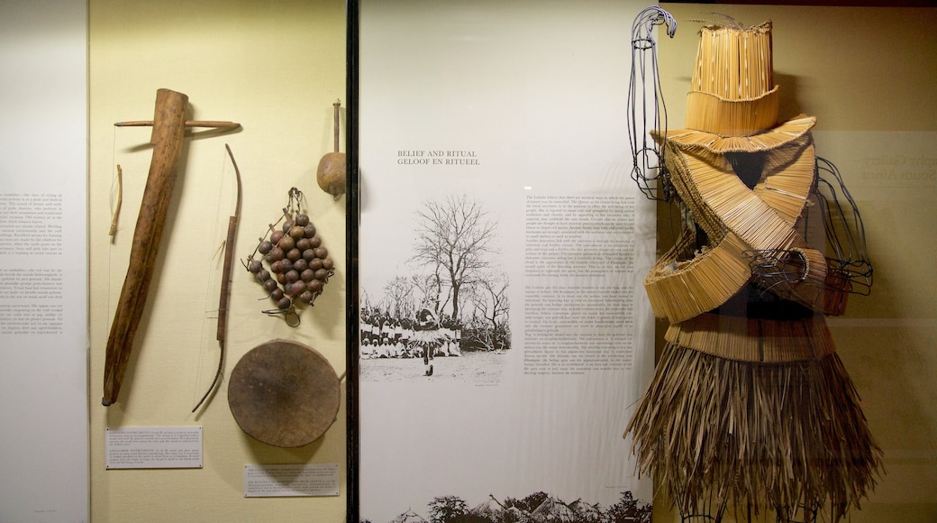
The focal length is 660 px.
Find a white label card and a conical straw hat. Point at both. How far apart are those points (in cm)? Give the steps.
White label card: pixel (153, 447), depth ≈ 191.5 cm
Conical straw hat: pixel (735, 95), depth ≈ 160.8 cm
Gap across the image ≈ 181.7 cm
Depth gap = 191.5 - 160.8 = 30.7 cm
Total distance = sqrt(gap across the image^2 + depth gap^2) = sqrt(181.7^2 + 30.7^2) = 184.3 cm
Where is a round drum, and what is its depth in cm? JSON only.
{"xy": [284, 394], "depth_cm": 191.9}
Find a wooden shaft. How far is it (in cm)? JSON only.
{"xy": [146, 238], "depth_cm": 187.5}
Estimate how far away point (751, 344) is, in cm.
159.2
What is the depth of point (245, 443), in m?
1.934
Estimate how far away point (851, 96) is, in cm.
172.9
